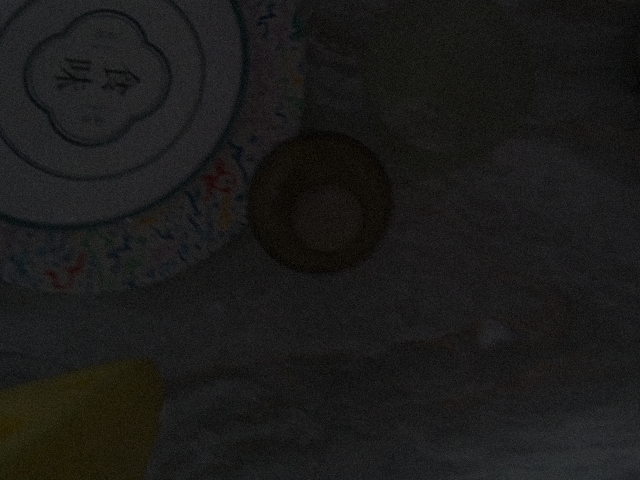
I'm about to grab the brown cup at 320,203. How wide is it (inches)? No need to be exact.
3 inches
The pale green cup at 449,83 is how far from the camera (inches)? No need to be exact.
9 inches
